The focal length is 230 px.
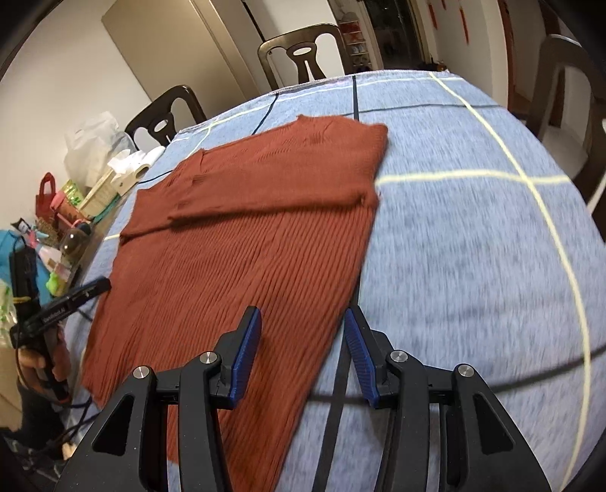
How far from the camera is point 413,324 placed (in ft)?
0.35

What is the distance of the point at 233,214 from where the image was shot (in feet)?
0.67

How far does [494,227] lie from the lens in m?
0.11

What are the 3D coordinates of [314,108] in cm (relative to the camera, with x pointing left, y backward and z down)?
(-2.2, -31.5, -23.0)

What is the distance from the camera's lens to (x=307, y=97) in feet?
1.18

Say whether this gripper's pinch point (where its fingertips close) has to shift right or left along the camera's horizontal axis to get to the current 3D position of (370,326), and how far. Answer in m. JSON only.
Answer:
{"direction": "right", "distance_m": 0.035}

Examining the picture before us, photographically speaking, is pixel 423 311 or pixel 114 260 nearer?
pixel 423 311

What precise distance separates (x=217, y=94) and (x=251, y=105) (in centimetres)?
75.5

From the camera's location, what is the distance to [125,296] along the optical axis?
20.2 cm

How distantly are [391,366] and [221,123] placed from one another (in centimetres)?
53.7

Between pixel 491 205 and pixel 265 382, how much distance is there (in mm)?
184

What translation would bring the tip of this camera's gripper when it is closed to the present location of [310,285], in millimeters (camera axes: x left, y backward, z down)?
(-5, -4, -19)

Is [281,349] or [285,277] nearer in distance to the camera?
[281,349]

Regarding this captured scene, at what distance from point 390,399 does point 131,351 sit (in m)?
0.20

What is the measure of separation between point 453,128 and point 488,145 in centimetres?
4.5

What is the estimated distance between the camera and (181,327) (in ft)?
0.49

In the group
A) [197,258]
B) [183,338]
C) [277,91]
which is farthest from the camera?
[277,91]

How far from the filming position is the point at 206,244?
0.20m

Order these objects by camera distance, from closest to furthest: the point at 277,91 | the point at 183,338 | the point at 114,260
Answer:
the point at 183,338
the point at 114,260
the point at 277,91

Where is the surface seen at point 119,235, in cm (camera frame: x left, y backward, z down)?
(28.4, -28.5, -3.0)

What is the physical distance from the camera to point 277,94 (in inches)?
16.03

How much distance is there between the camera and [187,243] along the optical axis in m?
0.21

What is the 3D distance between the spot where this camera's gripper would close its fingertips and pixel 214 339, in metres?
0.06

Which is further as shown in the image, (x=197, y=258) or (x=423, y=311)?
(x=197, y=258)

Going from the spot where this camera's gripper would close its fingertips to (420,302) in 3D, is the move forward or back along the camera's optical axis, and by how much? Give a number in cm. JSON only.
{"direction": "back", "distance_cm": 1.9}

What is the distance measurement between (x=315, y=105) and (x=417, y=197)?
0.27 m

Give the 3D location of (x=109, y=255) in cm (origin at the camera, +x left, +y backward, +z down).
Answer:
(32.3, -29.7, 0.2)
